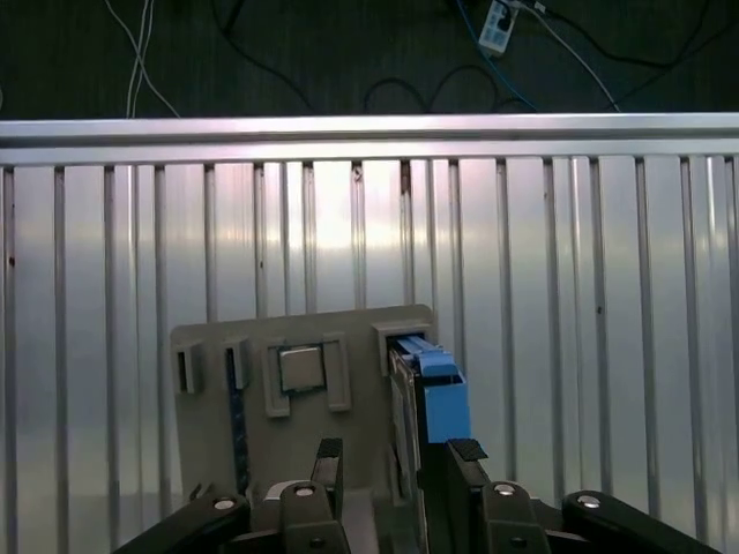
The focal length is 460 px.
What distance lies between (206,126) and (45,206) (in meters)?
0.144

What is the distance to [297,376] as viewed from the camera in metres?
0.350

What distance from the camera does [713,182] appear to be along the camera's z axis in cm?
38.7

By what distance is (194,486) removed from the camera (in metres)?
0.354

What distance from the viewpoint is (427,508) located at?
0.698 ft

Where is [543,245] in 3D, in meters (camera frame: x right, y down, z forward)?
(0.147, -0.031, 0.380)

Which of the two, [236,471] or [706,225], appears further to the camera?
[706,225]

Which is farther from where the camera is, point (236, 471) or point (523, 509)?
point (236, 471)

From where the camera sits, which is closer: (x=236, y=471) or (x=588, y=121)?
(x=236, y=471)

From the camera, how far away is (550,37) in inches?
48.88

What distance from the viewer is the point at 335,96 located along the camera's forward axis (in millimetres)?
1205

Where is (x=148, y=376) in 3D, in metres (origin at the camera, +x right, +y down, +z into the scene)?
(-0.175, 0.076, 0.364)

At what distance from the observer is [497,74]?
48.45 inches

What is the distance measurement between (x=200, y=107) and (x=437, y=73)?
24.91 inches

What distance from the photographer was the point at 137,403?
0.364 meters

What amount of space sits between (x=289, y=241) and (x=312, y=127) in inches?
3.76

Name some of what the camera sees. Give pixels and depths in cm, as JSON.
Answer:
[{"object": "square chip", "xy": [303, 368], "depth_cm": 35.1}]

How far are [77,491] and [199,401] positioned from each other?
0.122 meters
